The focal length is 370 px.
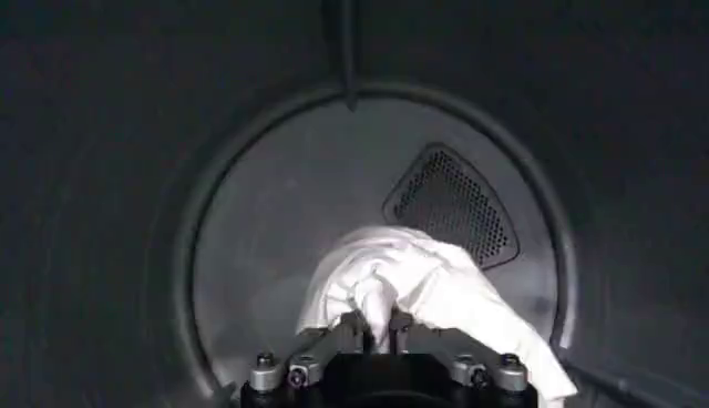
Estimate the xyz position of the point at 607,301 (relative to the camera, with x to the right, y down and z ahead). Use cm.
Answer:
(35.8, 13.1, 51.6)

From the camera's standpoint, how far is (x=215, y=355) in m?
0.556

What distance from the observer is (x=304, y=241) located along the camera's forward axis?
0.590m

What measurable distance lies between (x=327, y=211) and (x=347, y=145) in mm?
111

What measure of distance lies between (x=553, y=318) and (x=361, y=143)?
423 mm

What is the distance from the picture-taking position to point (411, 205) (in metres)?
0.607

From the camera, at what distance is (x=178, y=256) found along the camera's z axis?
21.15 inches

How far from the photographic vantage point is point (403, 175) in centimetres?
60.0

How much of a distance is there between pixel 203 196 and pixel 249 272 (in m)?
0.137

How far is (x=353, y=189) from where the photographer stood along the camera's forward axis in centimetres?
59.7

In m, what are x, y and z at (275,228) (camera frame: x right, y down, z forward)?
(-0.128, 0.032, 0.584)

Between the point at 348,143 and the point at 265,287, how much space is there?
10.49 inches

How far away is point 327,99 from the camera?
57.8cm

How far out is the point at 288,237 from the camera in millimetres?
586
